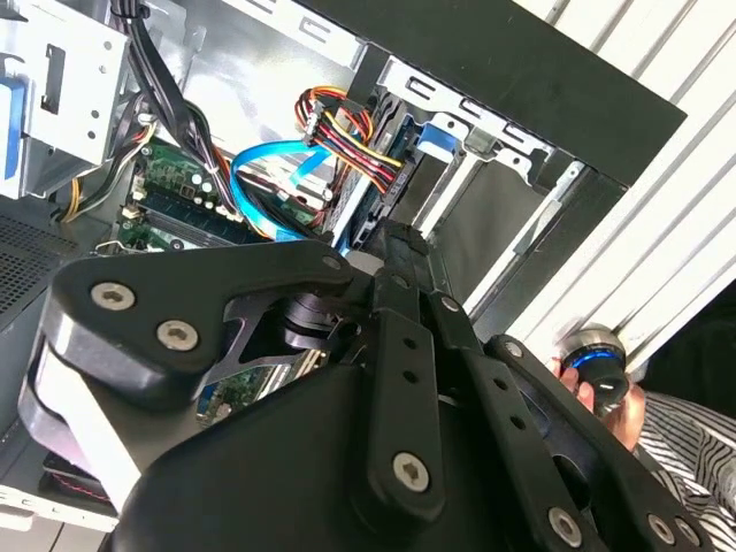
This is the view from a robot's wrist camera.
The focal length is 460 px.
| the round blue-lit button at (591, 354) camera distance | 45 cm |
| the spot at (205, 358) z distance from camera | 7 cm |
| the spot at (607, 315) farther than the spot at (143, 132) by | 13 cm |
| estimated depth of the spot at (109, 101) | 19 cm |
